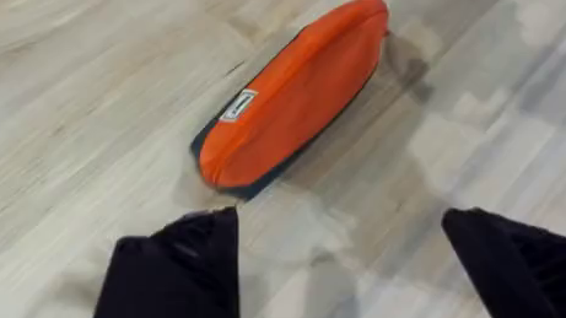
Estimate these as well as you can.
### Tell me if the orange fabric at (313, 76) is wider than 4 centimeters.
Yes.

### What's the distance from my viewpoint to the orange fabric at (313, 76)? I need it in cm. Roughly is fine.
37 centimeters.

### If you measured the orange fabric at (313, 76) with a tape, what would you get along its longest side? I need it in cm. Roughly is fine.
22 centimeters.

